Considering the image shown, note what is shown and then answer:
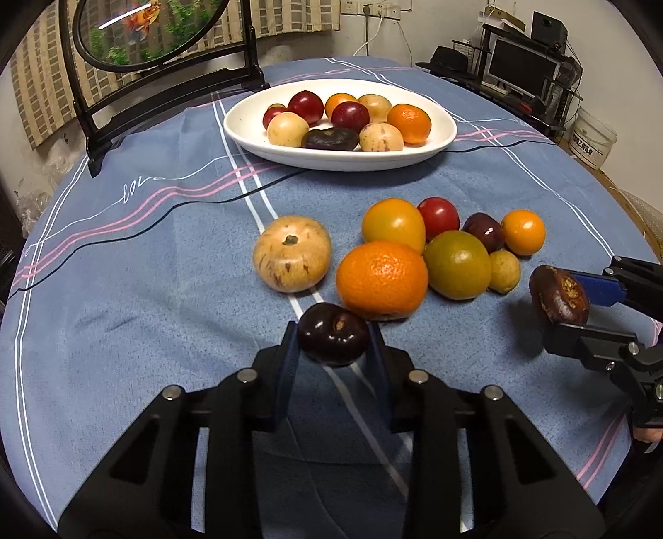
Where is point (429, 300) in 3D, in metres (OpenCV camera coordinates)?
(0.056, 0.022, 0.139)

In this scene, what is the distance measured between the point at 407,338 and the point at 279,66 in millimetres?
669

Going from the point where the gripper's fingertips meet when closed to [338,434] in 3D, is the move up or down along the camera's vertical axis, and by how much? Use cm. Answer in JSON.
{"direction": "down", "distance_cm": 4.1}

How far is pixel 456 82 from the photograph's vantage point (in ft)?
2.99

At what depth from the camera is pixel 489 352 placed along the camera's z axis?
0.380ft

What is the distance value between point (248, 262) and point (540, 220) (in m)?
0.21

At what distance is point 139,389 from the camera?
0.325 ft

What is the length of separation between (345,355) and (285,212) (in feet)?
0.39

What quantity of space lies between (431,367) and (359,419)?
45mm

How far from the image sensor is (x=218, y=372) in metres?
0.11

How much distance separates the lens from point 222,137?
26.1 centimetres

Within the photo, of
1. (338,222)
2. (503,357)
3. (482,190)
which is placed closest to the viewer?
(503,357)

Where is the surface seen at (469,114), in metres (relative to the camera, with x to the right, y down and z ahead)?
(0.220, -0.238, 0.313)

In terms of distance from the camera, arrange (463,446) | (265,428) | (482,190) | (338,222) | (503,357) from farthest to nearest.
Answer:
(482,190) → (338,222) → (503,357) → (463,446) → (265,428)

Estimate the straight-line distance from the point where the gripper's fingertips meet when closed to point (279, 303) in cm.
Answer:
3.2

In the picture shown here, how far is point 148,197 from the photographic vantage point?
193mm

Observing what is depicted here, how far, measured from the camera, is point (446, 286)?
12.5cm

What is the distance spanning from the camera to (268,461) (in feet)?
0.28

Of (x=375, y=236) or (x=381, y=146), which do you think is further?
(x=381, y=146)

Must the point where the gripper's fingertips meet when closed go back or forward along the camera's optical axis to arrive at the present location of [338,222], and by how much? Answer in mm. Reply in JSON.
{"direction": "forward", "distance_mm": 47}

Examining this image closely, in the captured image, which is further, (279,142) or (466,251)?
(279,142)

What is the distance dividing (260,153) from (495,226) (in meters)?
0.19

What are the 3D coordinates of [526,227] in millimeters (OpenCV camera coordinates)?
(137, -25, 139)

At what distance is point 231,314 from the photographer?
0.13m

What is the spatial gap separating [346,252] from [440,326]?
73 mm

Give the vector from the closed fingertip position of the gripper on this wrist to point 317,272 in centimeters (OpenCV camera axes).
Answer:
(-0.7, -3.0, -0.1)

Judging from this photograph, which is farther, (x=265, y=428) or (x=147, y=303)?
(x=147, y=303)
